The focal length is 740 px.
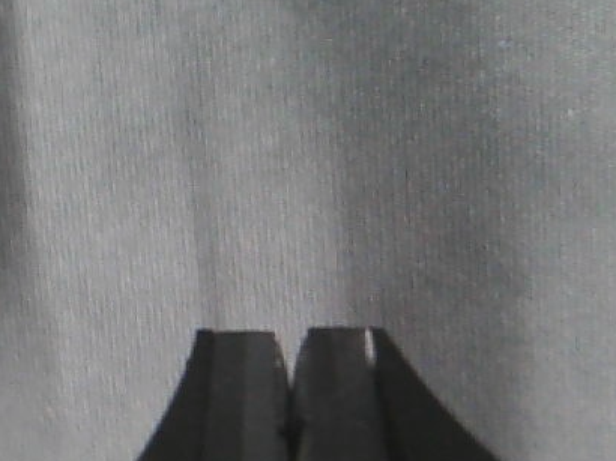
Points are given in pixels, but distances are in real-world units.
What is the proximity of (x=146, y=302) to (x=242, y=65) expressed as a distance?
0.081m

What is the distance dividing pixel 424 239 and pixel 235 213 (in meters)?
0.061

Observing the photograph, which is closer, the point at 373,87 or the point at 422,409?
the point at 422,409

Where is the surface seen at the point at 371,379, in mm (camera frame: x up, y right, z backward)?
(-20, 8, -101)

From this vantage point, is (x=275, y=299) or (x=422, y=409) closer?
(x=422, y=409)

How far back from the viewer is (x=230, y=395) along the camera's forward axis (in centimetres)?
9.6

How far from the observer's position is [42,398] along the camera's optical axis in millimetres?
252

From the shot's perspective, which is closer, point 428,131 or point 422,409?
point 422,409

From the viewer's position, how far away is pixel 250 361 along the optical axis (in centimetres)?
10.3

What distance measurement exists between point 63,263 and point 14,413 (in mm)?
57

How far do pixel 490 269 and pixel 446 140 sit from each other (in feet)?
0.134

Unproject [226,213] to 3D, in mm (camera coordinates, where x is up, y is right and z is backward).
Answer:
(5, -26, -240)

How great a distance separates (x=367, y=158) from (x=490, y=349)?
0.223 ft

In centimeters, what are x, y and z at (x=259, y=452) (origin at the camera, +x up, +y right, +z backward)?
(-2.5, -0.5, -8.5)

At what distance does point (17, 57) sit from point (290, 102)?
0.086 metres

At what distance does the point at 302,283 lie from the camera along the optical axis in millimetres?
244

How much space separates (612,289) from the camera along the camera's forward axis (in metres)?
0.230

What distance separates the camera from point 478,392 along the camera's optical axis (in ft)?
0.760

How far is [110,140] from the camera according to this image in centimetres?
23.3

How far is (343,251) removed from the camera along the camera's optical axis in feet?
0.768

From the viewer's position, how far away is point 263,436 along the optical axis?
8.8cm
